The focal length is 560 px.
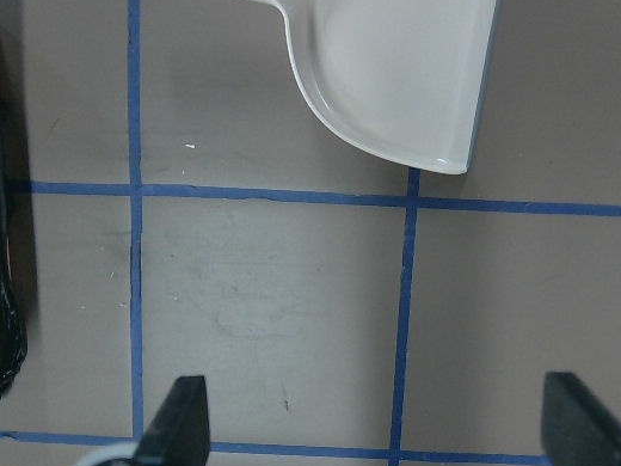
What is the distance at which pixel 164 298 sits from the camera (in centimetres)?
50.2

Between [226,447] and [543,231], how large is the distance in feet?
1.143

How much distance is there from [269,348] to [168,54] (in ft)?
0.875

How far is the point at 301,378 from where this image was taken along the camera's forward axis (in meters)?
0.507

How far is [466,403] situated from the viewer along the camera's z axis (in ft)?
1.654

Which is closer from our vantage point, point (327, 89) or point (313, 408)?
point (327, 89)

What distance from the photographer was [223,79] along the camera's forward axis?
0.472 m

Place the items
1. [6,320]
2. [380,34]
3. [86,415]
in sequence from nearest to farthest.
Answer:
[380,34] → [6,320] → [86,415]

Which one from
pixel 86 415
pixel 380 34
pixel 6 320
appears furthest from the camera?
pixel 86 415

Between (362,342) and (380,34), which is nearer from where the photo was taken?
(380,34)

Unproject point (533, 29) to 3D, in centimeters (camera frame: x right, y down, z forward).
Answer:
(18.3, -16.7, 45.3)

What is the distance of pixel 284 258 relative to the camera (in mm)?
492

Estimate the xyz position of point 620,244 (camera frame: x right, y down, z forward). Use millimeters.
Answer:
(271, 10, 476)

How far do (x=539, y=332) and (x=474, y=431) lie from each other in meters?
0.110

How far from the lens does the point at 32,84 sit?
48.0 centimetres

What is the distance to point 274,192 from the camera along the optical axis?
48.4 cm

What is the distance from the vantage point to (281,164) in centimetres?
48.0

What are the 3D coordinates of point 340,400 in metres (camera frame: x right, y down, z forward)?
(0.028, 0.154, 0.509)

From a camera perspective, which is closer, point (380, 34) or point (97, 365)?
point (380, 34)

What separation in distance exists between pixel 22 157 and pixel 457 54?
37.8 cm

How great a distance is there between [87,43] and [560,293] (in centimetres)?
45.7

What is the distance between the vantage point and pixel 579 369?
1.623ft

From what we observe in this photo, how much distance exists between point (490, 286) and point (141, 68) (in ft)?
1.154
